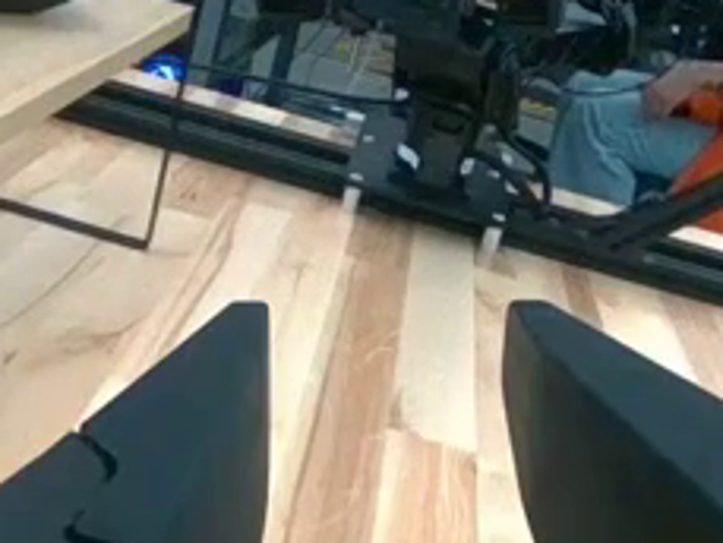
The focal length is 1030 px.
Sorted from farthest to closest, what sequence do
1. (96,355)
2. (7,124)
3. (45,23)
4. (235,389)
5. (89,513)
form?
(96,355) → (45,23) → (7,124) → (235,389) → (89,513)

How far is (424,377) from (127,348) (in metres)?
0.158

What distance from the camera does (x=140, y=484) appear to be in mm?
67

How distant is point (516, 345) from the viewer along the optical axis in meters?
0.103

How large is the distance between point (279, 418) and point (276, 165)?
33.2 cm

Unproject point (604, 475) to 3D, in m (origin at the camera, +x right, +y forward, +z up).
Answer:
(0.019, 0.084, -0.016)

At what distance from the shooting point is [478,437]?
20.34 inches

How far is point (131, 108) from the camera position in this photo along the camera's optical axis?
795 mm

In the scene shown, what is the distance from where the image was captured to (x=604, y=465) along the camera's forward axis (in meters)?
0.083

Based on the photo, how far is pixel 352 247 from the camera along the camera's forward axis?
689mm

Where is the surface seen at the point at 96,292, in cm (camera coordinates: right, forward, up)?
(-14.2, 54.2, -1.0)

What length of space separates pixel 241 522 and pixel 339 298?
53.2 centimetres

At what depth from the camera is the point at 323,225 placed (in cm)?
71.3

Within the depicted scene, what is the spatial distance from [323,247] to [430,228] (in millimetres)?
120

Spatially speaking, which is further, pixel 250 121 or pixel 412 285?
pixel 250 121

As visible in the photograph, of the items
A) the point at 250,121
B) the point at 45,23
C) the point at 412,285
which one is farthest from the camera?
the point at 250,121

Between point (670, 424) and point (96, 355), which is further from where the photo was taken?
point (96, 355)

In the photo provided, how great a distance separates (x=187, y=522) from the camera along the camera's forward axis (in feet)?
0.217

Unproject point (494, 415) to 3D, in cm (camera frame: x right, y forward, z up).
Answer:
(6.7, 54.0, -7.3)

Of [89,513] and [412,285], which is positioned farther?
[412,285]

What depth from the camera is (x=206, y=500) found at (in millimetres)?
72

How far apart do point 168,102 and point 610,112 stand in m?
1.757

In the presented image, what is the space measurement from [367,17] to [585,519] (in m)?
0.511
